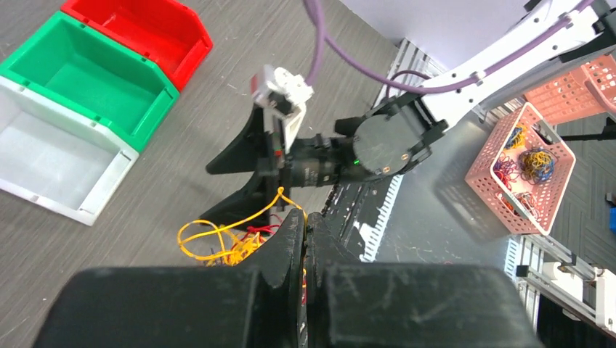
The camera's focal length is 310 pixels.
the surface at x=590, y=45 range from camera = 33.1 centimeters
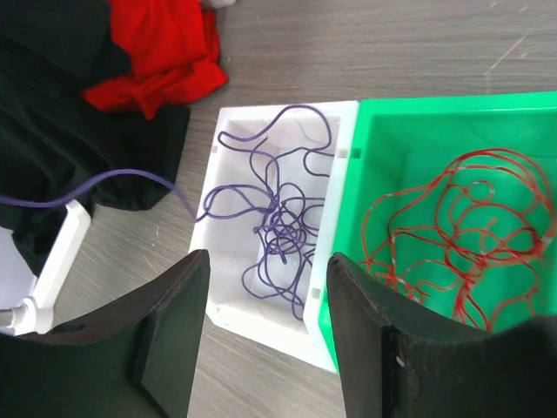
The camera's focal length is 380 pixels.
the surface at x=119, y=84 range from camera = 48.7 centimeters
